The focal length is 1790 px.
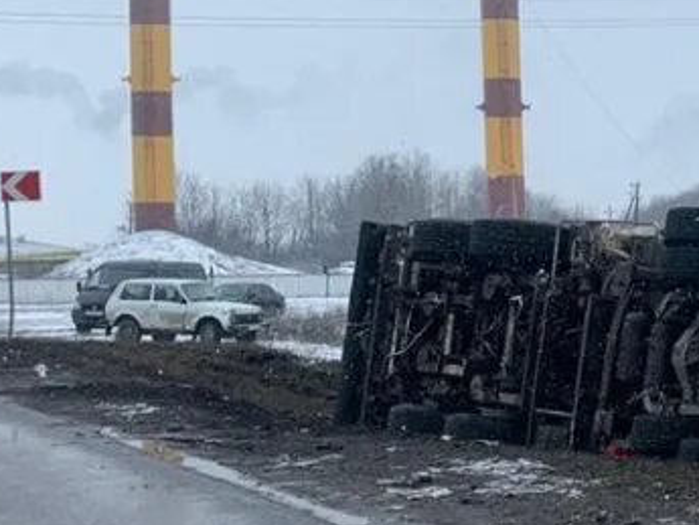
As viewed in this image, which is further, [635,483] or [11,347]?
[11,347]

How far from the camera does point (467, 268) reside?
14538mm

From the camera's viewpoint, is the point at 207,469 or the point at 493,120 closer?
the point at 207,469

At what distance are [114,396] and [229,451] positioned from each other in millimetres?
4909

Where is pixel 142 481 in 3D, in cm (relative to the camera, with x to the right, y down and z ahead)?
(-124, 132, 1097)

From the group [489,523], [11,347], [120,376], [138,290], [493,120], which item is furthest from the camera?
[493,120]

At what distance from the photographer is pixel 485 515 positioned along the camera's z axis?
9258mm

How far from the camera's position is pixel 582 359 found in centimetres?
1310

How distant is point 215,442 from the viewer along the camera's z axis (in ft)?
43.7

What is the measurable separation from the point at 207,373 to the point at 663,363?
10.0 metres

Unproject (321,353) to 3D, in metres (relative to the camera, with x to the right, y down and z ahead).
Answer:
(-0.42, 1.36, 26.91)

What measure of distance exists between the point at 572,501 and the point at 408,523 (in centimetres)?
100

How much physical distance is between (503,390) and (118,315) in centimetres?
2262

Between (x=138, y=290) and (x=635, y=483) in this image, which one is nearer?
(x=635, y=483)

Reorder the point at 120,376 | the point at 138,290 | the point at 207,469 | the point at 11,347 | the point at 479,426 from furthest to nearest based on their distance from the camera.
the point at 138,290 > the point at 11,347 > the point at 120,376 > the point at 479,426 > the point at 207,469

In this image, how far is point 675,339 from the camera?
12245mm

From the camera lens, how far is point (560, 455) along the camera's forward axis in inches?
474

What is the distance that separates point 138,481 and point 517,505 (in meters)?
2.59

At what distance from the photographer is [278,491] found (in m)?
10.5

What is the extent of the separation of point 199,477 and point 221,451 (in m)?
1.61

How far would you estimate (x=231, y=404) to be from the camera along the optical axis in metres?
17.0

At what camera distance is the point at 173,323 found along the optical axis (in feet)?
115

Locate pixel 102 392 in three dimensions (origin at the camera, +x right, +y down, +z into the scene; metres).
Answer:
(-2.41, 1.27, 17.80)
